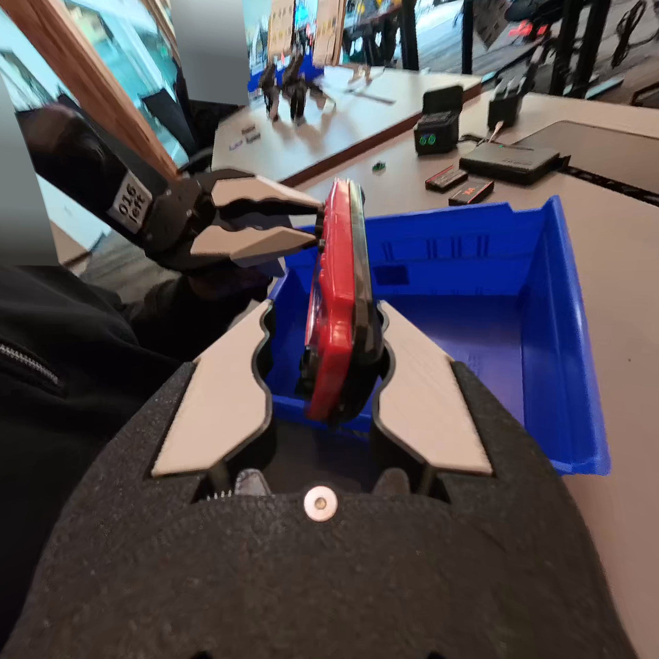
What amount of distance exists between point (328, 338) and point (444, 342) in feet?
0.743

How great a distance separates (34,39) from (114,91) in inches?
10.88

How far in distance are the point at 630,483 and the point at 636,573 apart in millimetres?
50

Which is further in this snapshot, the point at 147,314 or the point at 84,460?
the point at 147,314

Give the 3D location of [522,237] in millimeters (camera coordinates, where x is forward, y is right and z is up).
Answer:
(248, 174, 82)

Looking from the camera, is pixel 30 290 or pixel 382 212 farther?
pixel 382 212

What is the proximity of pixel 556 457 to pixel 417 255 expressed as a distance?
8.29 inches

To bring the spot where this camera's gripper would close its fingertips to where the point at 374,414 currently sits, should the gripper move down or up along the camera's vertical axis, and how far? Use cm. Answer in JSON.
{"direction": "down", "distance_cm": 3.8}

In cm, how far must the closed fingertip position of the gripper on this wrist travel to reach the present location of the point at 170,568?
12.3

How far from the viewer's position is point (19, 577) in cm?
14.9

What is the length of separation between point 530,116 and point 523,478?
0.708 meters

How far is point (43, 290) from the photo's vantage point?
0.838 ft

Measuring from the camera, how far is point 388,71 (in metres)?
1.035

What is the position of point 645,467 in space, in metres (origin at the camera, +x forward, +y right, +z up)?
(0.183, 0.209, -0.092)

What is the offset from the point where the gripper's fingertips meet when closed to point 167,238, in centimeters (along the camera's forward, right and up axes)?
(6.9, -13.0, 5.8)

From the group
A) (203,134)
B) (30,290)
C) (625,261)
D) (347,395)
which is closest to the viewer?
(347,395)

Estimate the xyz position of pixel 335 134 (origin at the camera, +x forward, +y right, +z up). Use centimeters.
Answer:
(77.3, 1.7, 54.5)

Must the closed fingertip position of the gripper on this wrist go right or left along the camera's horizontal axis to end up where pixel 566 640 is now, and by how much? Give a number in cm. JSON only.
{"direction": "right", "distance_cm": 3.2}

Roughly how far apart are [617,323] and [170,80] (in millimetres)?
6983

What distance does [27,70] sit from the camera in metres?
3.651

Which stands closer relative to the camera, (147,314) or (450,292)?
(450,292)

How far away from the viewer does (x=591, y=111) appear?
1.513ft

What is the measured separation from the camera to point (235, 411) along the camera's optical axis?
7.5cm

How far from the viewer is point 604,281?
272 mm

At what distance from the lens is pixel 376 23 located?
3.403m

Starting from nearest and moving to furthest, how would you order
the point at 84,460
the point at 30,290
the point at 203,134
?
the point at 84,460 < the point at 30,290 < the point at 203,134

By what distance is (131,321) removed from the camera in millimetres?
349
